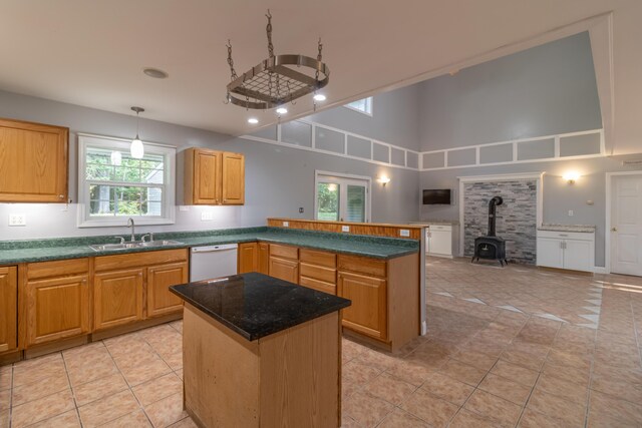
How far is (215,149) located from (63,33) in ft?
8.21

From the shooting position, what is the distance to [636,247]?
5.68 meters

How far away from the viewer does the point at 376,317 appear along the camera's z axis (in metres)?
2.71

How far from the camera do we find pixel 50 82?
2.64 m

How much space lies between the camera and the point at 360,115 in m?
6.92

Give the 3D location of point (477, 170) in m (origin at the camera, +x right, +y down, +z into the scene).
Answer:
(4.08, -1.12, 7.62)

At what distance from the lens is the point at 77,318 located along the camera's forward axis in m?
2.74

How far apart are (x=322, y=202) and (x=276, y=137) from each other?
1.66 m

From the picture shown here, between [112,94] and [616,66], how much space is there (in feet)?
14.0

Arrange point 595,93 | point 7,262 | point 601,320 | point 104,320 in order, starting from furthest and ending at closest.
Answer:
point 595,93 > point 601,320 > point 104,320 > point 7,262

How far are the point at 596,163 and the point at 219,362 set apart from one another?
7872mm

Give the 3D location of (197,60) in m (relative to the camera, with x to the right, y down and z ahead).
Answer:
(-0.93, -1.16, 2.21)

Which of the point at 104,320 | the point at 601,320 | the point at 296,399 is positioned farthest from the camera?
the point at 601,320

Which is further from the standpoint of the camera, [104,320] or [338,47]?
[104,320]

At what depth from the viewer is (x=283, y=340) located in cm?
133

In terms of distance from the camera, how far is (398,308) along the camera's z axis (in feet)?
9.02

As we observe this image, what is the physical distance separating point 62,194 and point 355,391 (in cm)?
327

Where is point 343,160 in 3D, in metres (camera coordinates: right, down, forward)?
(0.50, -1.17, 6.46)

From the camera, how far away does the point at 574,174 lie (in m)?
6.25

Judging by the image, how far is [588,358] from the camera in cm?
260

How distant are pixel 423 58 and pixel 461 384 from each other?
245cm

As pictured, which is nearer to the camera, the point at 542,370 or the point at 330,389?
the point at 330,389

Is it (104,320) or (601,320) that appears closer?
(104,320)
